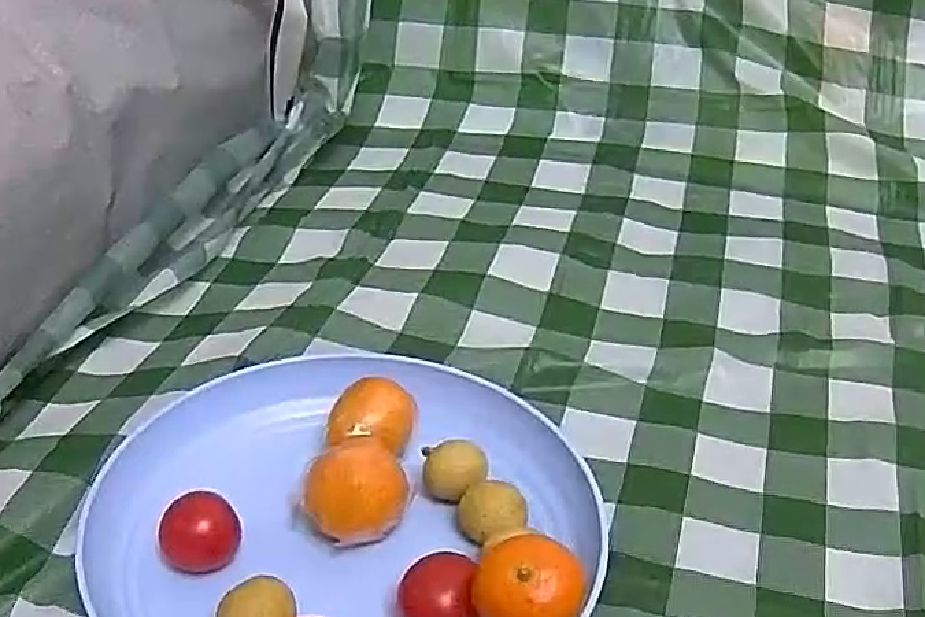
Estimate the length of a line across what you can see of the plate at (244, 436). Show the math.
True size ≈ 19.5 cm
Edge pixels: (77, 551), (605, 551)
Size in pixels = 605 - 77 = 528 px
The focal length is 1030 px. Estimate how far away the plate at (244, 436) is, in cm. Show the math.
Depth = focal length × true size / size in pixels = 1030 × 19.5 / 528 = 38.0 cm
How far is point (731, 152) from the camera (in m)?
0.635
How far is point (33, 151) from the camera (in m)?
0.426
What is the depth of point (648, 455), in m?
0.446
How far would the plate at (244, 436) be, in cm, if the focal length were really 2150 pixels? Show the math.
Depth = focal length × true size / size in pixels = 2150 × 19.5 / 528 = 79.4 cm
